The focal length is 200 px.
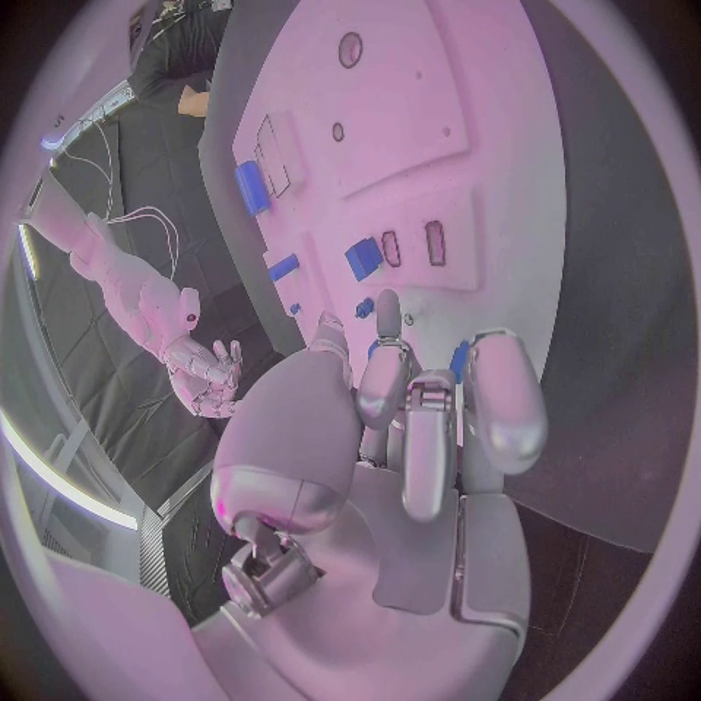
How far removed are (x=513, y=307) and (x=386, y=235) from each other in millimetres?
98

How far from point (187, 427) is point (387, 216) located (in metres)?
1.357

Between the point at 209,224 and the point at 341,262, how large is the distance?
3.538 ft

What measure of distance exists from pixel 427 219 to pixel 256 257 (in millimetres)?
418

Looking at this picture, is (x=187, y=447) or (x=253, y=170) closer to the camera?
(x=253, y=170)

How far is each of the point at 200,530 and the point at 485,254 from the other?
1336 mm

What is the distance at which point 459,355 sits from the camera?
0.136 metres

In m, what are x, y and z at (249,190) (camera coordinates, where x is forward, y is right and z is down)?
(0.209, -0.141, -0.174)

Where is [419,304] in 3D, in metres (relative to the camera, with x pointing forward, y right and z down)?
(0.157, 0.055, -0.032)

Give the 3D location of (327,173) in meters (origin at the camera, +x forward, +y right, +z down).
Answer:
(0.144, -0.023, -0.125)

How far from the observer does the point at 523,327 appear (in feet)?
0.329

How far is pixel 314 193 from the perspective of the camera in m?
0.171

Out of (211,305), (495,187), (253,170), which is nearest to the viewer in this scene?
(495,187)

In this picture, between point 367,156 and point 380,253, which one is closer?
point 367,156

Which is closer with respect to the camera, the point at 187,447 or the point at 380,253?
the point at 380,253

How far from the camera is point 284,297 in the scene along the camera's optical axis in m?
0.338

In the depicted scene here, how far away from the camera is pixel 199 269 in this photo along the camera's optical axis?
0.808 m

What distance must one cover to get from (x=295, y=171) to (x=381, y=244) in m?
0.110

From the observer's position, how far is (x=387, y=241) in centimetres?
13.9

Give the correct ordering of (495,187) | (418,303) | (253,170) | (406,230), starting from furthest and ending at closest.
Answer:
(253,170) → (418,303) → (406,230) → (495,187)

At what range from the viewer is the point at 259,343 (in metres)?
1.213

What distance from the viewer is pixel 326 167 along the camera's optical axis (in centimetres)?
14.2

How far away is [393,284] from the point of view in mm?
159
